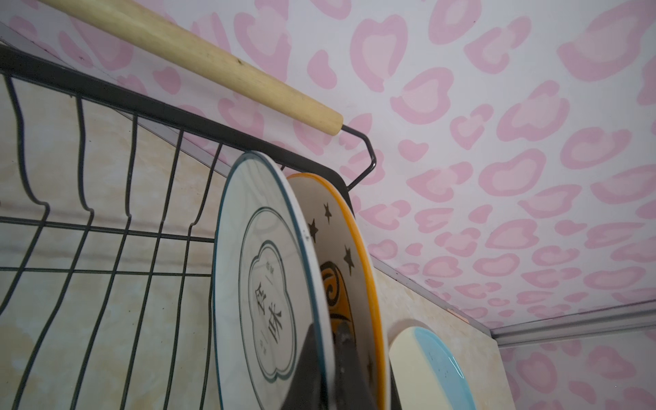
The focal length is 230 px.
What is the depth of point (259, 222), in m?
0.17
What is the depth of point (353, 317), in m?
0.09
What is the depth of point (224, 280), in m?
0.22
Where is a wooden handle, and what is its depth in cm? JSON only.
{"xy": [121, 17], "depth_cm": 11.1}
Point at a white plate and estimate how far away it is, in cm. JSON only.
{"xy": [270, 299], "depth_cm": 15.4}
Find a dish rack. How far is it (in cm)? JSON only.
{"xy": [140, 111], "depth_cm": 14.7}
